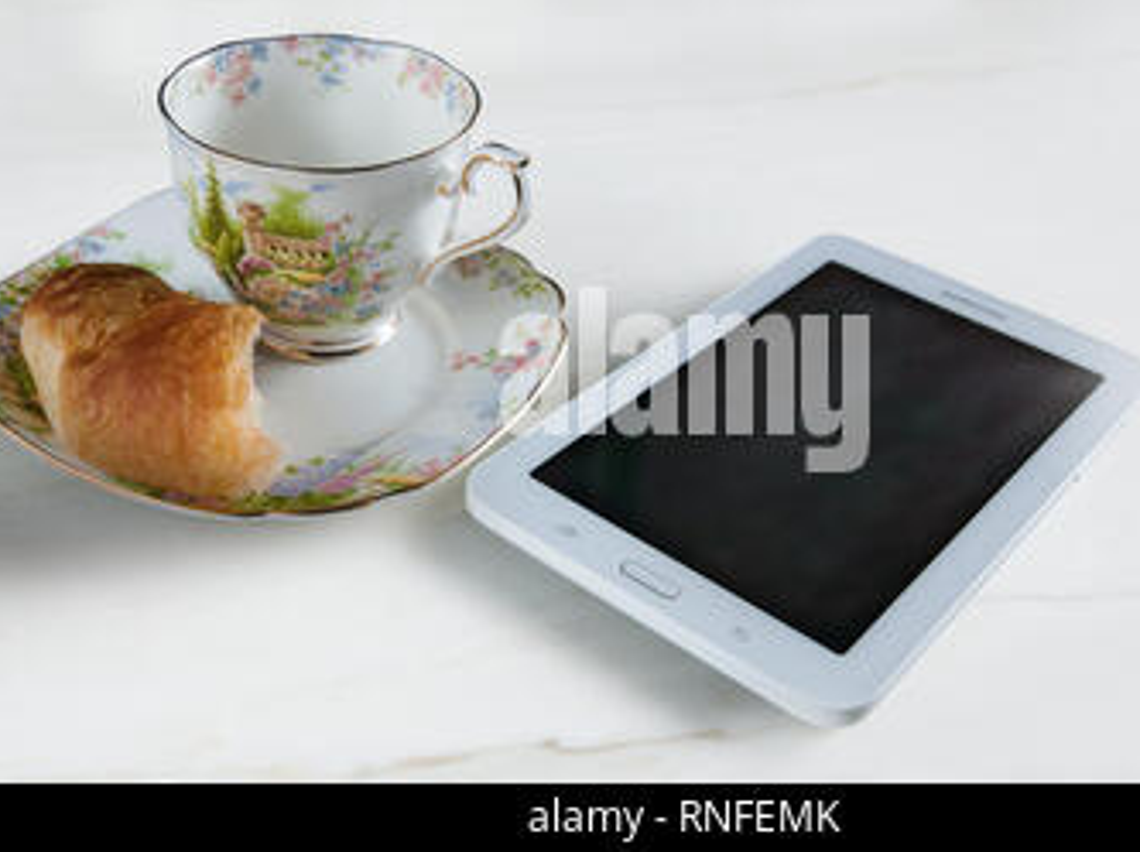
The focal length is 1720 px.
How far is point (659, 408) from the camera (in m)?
0.501
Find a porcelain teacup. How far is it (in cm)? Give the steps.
Pixel: (326, 179)
Endpoints: (162, 83), (463, 254)
Size in pixels = √((463 − 162)² + (254 − 83)²) = 346 px
Real size ≈ 10.4 cm
Depth = focal length × real size ÷ size in pixels = 1720 × 10.4 ÷ 346 = 51.7 cm
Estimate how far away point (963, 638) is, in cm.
46.2
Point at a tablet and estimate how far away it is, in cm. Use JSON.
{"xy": [809, 470], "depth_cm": 48.4}
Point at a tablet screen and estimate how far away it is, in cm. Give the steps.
Pixel: (802, 511)
Endpoints: (570, 497), (1097, 374)
Size in pixels = √((1097 − 570)² + (497 − 374)²) = 541 px
Real size ≈ 15.0 cm
Depth = focal length × real size ÷ size in pixels = 1720 × 15.0 ÷ 541 = 47.7 cm
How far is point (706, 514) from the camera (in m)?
0.467
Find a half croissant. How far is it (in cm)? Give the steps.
Pixel: (148, 381)
Endpoints: (35, 292), (272, 477)
Size in pixels = √((272 − 35)² + (477 − 292)²) = 301 px
Real size ≈ 8.0 cm
Depth = focal length × real size ÷ size in pixels = 1720 × 8.0 ÷ 301 = 45.7 cm
